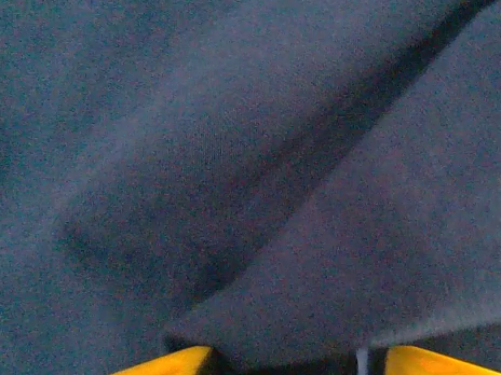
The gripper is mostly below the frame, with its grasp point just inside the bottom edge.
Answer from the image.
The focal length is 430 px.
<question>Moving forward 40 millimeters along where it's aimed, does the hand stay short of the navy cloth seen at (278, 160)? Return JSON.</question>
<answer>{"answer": false}</answer>
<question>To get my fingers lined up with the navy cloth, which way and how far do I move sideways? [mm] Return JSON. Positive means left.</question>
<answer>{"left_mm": 6}</answer>
